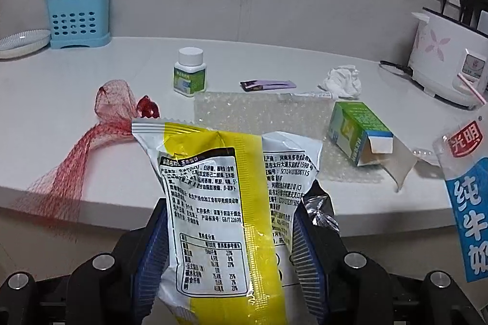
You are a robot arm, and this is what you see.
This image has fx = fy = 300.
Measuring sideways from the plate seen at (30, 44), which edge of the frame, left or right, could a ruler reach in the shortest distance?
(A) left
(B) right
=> A
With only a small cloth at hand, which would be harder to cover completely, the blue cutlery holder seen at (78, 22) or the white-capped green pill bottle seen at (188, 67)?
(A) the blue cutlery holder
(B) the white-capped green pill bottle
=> A
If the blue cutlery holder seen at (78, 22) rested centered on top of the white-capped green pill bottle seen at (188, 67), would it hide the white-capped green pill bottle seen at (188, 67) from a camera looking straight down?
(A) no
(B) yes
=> B
